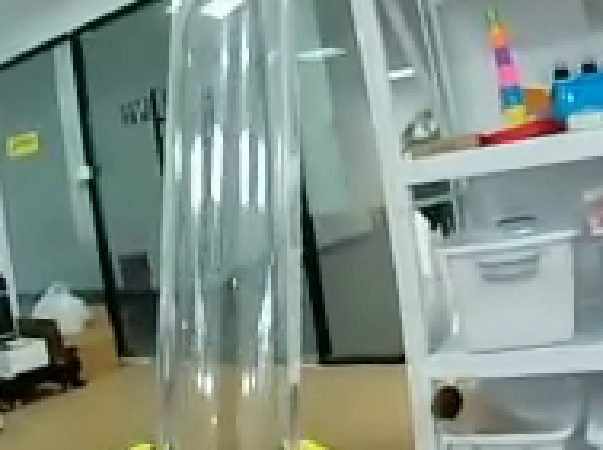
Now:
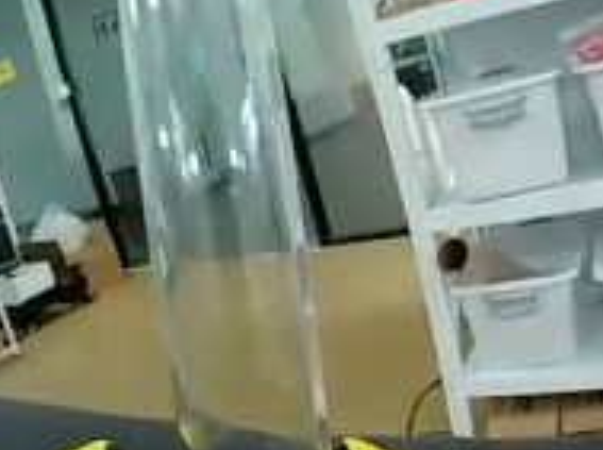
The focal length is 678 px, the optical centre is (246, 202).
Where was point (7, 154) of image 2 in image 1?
[20, 226]
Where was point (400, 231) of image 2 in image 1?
[397, 359]
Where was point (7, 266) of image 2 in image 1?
[4, 337]
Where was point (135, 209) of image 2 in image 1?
[143, 293]
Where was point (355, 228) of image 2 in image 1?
[355, 349]
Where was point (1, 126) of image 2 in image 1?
[18, 197]
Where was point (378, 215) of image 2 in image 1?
[378, 339]
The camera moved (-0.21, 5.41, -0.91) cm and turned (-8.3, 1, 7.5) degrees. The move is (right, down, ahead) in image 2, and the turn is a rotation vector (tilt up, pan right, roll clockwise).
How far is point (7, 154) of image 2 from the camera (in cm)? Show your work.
Same point in image 1: (20, 226)
Lens distortion: too large to triangulate
Estimated depth: about 468.0 cm
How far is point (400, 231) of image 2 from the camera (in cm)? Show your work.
Same point in image 1: (397, 359)
Lens distortion: too large to triangulate
Estimated depth: about 330.5 cm
